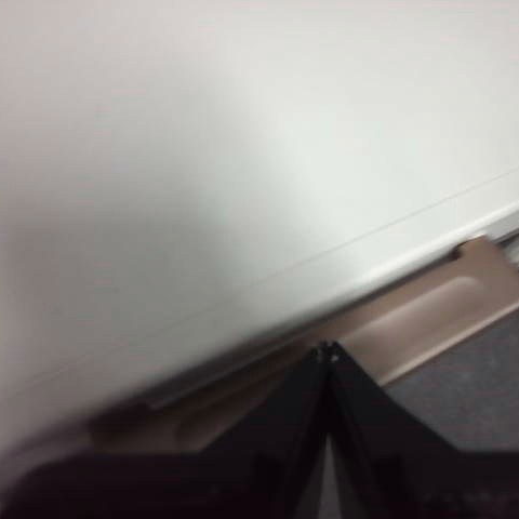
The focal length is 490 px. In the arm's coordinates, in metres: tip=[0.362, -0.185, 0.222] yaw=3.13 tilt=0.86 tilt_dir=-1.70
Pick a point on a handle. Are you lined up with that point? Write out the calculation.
Handle: at (438, 319)
Going straight down, the gripper lands at: (328, 382)
Gap right in the picture ≈ 0.036 m
Gap up in the picture ≈ 0.023 m
Picture right, in the arm's axes = (cos(yaw), sin(yaw)) = (cos(3.13), sin(3.13)) = (-1.000, 0.012)
Picture up, in the arm's axes = (-sin(yaw), cos(yaw)) = (-0.012, -1.000)
Move = gap right · picture right + gap up · picture up = 0.036 · (-1.000, 0.012) + 0.023 · (-0.012, -1.000) = (-0.036, -0.023) m
Target = tip + move = (0.362, -0.185) + (-0.036, -0.023) = (0.326, -0.208) m
Distance to move = √((-0.036)² + (-0.023)²) = 0.043 m
Lined up (within 0.02 m)? 0.043 ≥ 0.02, so no
